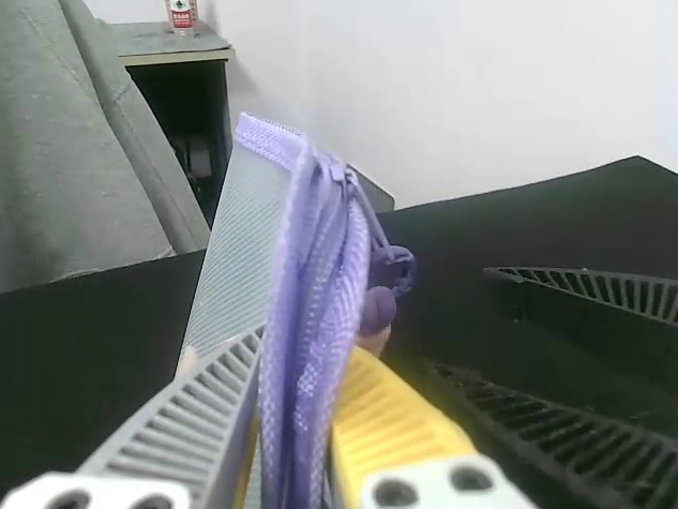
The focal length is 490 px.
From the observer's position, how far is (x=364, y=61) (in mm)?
1161

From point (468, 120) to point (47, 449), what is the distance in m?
0.867

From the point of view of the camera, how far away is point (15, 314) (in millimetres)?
344

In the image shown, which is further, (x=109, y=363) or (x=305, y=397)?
(x=109, y=363)

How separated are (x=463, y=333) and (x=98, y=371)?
24.1cm

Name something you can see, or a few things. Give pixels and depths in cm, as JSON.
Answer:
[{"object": "fabric", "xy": [303, 307], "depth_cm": 9.8}]

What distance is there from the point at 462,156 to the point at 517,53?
22.7cm

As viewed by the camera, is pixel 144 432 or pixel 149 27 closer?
pixel 144 432

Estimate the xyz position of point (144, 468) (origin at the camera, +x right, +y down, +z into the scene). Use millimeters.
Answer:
(-30, 33, 75)

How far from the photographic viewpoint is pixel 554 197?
1.607ft

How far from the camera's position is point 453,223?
448 millimetres

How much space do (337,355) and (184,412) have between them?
1.17 inches

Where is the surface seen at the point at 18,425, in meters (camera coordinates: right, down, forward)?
(-0.183, 0.098, 0.276)

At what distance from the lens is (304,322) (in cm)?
9.8

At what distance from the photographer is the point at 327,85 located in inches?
52.16

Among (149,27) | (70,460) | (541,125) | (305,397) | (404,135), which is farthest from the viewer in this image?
(149,27)

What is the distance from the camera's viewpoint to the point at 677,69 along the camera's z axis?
613 mm

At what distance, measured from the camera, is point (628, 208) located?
1.559 ft
